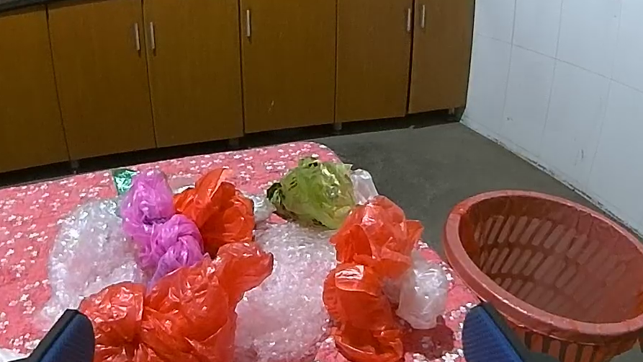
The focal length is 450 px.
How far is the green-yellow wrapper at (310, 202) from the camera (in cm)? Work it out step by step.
Actual size ≈ 6.7 cm
Edge pixels: (306, 226), (318, 159)
Apparent size = sqrt((318 - 306)^2 + (226 - 159)^2) = 68 px
Depth = focal length * actual size / apparent size = 450 * 6.7 / 68 = 44.3 cm
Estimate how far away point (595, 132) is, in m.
1.36
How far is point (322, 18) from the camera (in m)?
1.74
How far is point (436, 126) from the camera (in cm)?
213.1
